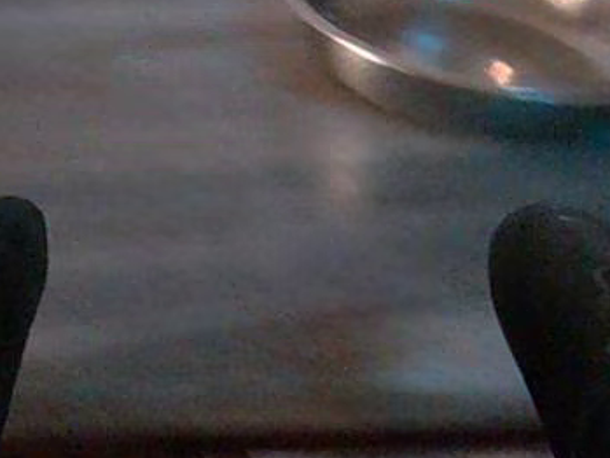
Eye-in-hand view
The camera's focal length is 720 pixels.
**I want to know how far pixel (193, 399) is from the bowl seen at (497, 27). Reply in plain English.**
The distance of pixel (193, 399) from the bowl seen at (497, 27) is about 7.8 inches.

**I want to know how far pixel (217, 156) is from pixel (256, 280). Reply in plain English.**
The distance of pixel (217, 156) from pixel (256, 280) is about 2.0 inches.

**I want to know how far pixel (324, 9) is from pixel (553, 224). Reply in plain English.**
The distance of pixel (324, 9) from pixel (553, 224) is about 7.1 inches.

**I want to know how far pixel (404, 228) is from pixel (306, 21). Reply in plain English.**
The distance of pixel (404, 228) from pixel (306, 21) is about 3.1 inches.

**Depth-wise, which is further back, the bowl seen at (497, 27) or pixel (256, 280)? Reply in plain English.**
Given the bowl seen at (497, 27) and pixel (256, 280), the farther one from the lens is the bowl seen at (497, 27).

